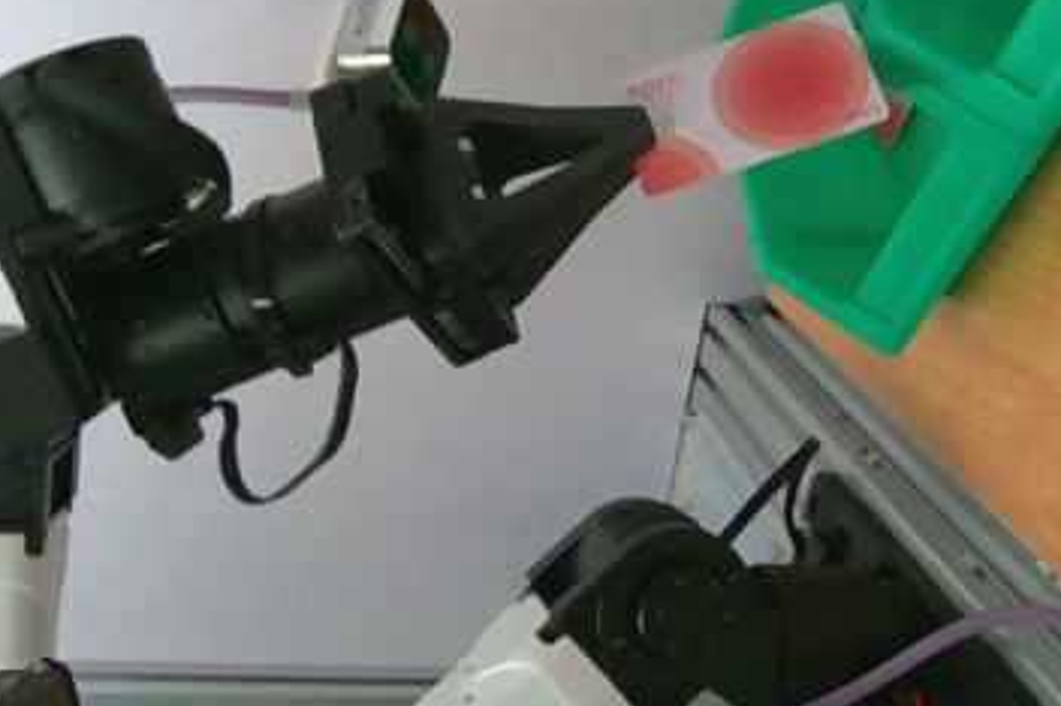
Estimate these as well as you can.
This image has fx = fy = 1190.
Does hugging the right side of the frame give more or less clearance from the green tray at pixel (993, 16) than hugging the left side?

Less.

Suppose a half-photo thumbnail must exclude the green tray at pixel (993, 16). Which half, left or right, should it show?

Left.

